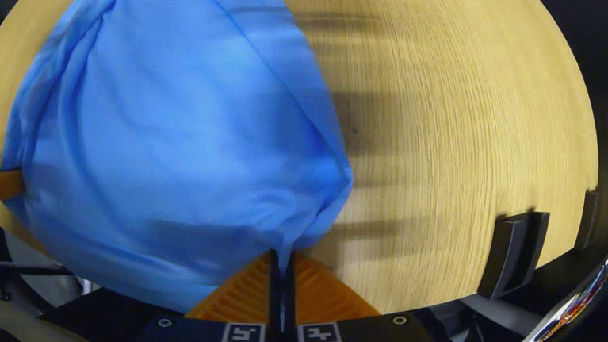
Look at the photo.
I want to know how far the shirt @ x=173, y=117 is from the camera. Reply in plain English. It's roughly 5.3 inches from the lens.
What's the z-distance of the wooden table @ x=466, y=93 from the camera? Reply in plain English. Roughly 5.7 inches.
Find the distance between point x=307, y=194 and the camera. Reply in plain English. About 5.4 inches.
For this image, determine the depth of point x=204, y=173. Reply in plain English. 5.4 inches from the camera.
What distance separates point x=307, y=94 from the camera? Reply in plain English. Depth: 5.4 inches.
